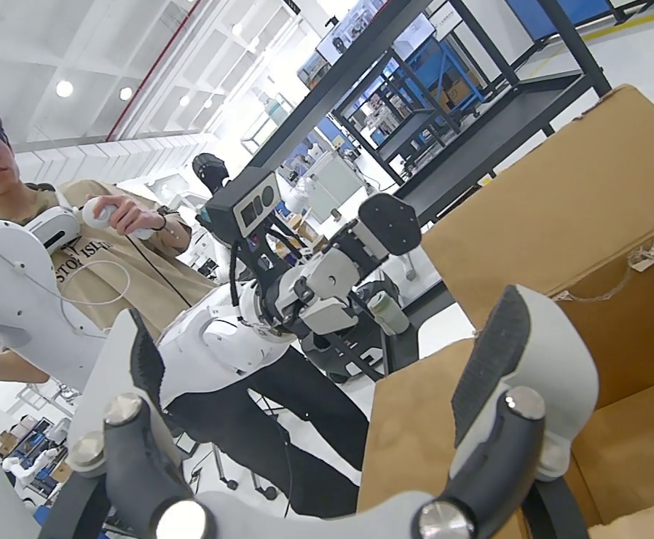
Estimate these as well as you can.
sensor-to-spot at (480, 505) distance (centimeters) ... 6.1
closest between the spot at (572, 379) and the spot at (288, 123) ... spot at (572, 379)
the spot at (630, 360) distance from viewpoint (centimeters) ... 31.9
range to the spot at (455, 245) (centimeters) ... 36.0
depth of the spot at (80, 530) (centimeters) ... 6.7
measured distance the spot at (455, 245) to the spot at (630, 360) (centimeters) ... 19.5
